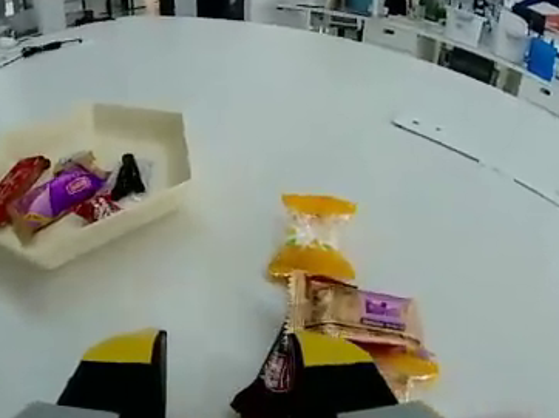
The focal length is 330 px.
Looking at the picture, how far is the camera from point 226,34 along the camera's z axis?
84.0cm

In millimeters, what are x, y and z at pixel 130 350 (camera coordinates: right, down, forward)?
(-43, 44, 84)

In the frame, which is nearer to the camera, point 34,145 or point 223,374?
point 223,374

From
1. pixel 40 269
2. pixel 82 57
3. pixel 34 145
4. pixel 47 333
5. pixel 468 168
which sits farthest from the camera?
pixel 82 57

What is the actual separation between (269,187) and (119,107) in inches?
6.83

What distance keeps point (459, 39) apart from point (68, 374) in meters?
2.368

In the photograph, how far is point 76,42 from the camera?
79.7 centimetres

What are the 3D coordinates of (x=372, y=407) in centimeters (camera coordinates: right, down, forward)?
(2.4, 4.8, 6.7)

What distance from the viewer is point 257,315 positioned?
16.9 centimetres

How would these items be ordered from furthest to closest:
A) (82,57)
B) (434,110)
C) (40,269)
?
1. (82,57)
2. (434,110)
3. (40,269)

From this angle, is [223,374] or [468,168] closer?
[223,374]

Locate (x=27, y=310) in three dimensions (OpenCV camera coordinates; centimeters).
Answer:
(-14.4, 6.3, 14.1)

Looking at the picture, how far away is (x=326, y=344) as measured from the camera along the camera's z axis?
107 mm

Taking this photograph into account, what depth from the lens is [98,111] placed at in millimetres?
289

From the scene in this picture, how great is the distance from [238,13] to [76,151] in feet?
8.656

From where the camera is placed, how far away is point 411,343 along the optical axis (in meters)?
0.143

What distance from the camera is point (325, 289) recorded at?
0.153 meters

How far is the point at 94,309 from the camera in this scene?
6.09 inches

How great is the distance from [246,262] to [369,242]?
0.087 m

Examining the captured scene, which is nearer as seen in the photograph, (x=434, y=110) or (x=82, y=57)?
(x=434, y=110)

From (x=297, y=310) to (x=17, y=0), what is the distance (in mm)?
7154

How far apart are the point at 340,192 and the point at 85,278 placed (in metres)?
0.200

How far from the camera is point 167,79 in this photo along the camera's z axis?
1.533 ft
